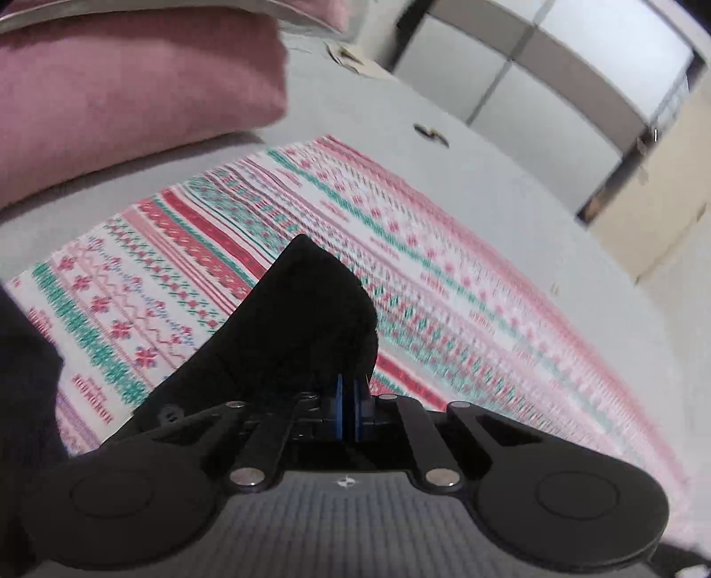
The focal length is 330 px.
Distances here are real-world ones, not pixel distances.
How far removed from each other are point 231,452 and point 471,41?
205.9 cm

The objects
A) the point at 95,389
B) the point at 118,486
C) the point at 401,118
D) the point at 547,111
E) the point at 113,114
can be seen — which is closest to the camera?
the point at 118,486

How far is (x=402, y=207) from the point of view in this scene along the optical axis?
41.3cm

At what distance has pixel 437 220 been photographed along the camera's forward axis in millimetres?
437

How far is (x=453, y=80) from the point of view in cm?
147.1

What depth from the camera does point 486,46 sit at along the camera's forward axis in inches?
49.54

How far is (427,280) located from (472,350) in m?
0.090

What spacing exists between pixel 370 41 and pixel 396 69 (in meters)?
0.253

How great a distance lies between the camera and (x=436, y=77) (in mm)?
1507

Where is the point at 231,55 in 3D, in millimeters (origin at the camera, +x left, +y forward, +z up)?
(109, 229, 235)

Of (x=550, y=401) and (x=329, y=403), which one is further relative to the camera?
(x=550, y=401)

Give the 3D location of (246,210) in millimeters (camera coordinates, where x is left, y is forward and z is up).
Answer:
(93, 286, 87)

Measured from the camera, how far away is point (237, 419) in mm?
84

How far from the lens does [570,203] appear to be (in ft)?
4.914

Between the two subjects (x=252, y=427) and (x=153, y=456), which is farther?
(x=252, y=427)

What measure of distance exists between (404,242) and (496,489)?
0.337 meters

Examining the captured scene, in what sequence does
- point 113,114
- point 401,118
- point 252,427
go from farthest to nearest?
point 401,118
point 113,114
point 252,427

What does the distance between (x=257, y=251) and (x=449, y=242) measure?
10.52 inches

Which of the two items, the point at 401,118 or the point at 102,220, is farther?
the point at 401,118

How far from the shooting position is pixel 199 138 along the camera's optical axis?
0.280 m

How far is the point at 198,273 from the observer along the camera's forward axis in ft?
0.736

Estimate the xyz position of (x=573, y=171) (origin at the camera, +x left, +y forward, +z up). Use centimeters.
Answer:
(-127.8, 138.9, 73.9)

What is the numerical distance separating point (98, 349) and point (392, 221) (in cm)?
33.2
